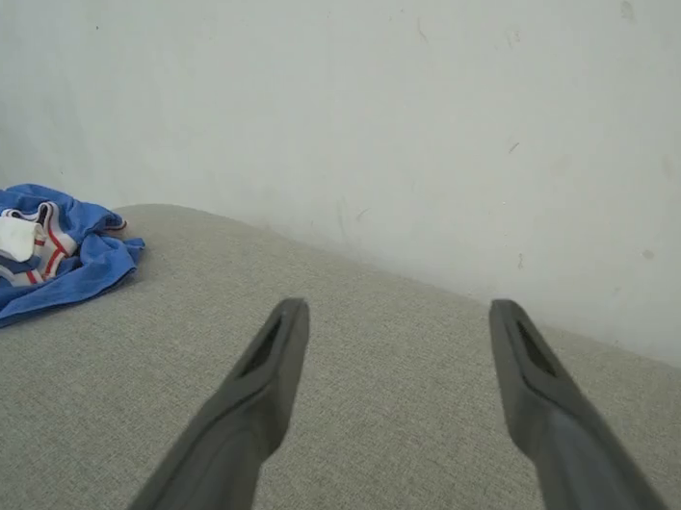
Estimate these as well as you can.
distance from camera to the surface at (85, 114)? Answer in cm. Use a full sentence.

The surface at (85, 114) lies at roughly 99.5 cm from the camera.

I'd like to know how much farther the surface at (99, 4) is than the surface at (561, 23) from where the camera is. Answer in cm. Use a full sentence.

Along the optical axis, the surface at (99, 4) lies beyond the surface at (561, 23) by 42.3 cm.

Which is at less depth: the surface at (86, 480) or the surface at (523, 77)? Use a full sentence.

Of the surface at (86, 480) and the surface at (523, 77), nearest the camera position is the surface at (86, 480).

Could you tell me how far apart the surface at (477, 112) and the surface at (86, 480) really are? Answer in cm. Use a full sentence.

The vector from the surface at (477, 112) to the surface at (86, 480) has a length of 44.0 cm.

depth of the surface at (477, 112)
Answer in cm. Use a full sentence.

The surface at (477, 112) sits 48.2 cm from the camera.

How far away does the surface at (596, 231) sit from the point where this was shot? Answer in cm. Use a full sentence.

The depth at the surface at (596, 231) is 44.8 cm.

